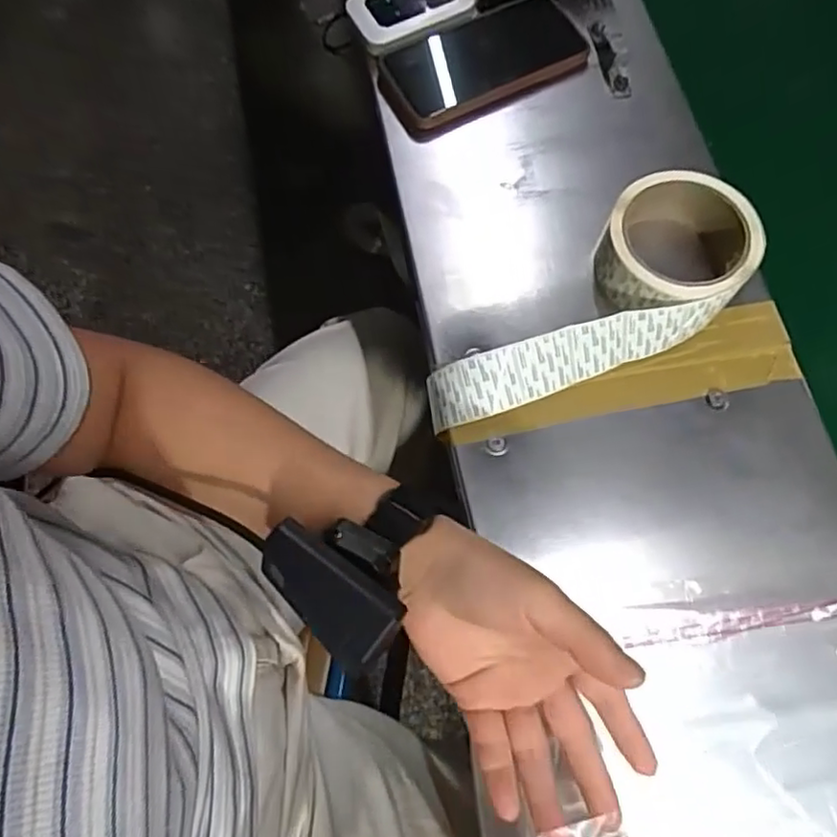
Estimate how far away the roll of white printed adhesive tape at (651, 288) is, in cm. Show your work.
Endpoints: (435, 434), (707, 174)
True size ≈ 24.8 cm
Size in pixels = √((707 - 435)² + (434 - 174)²) = 376 px
Focal length ≈ 630 px
Distance = focal length · true size / size in pixels = 630 · 24.8 / 376 = 41.6 cm
